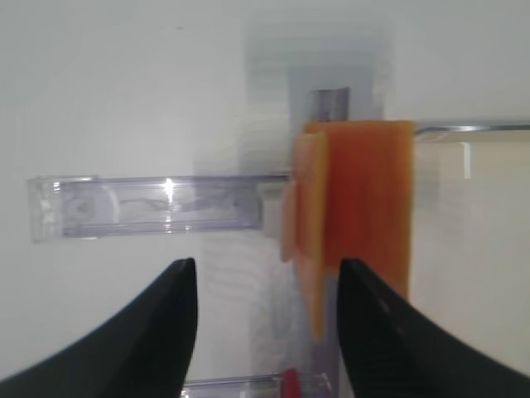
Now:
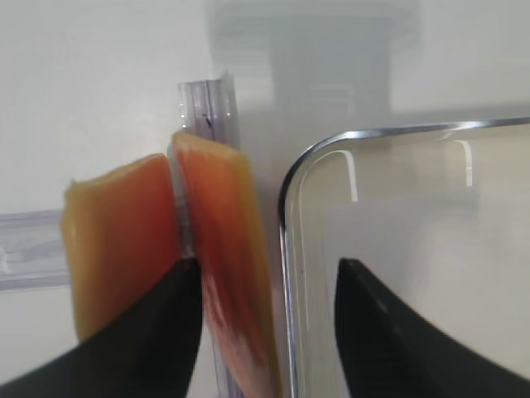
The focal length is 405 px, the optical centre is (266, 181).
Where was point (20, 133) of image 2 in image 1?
[197, 119]
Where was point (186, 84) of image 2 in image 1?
[318, 91]
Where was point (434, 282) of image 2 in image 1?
[477, 246]
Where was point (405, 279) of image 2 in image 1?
[456, 243]
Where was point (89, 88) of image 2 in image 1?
[249, 90]
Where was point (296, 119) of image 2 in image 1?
[388, 120]
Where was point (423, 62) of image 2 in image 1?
[478, 85]
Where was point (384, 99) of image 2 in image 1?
[450, 109]
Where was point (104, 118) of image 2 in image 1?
[256, 111]
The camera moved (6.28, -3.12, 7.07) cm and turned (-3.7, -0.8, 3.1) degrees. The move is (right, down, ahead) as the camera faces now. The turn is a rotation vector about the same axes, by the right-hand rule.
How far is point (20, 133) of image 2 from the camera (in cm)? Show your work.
Match in image 1: (197, 119)
Lens distortion: small
With the camera's turn undone = (197, 119) rotated by (3.7, 0.8, -3.1) degrees = (198, 96)
Parallax in x = 198 - 20 = 178 px
Pixels from centre = 198 - 266 = -68 px
Depth = (focal length · move right - pixels from centre · move ahead) / parallax = (405 · 6.28 - (-68) · 7.07) / 178 = (2543.4 - (-480.76)) / 178 = 3024.16 / 178 = 17.0 cm
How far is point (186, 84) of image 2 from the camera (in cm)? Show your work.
Match in image 1: (318, 91)
Lens distortion: small
With the camera's turn undone = (318, 91) rotated by (3.7, 0.8, -3.1) degrees = (319, 60)
Parallax in x = 319 - 186 = 133 px
Pixels from centre = 319 - 266 = 53 px
Depth = (focal length · move right - pixels from centre · move ahead) / parallax = (405 · 6.28 - 53 · 7.07) / 133 = (2543.4 - 374.71) / 133 = 2168.69 / 133 = 16.3 cm
